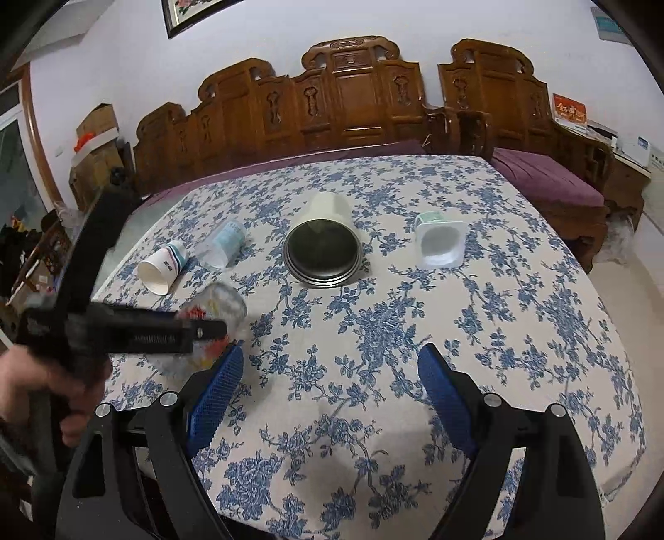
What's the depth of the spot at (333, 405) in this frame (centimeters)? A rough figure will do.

about 20 centimeters

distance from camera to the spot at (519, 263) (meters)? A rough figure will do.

about 0.28 meters

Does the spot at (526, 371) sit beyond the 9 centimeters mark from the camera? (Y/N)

Y

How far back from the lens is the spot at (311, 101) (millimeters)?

about 1131 millimeters

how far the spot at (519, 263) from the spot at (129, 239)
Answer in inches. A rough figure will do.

about 39 inches

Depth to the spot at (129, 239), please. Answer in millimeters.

about 643 millimeters

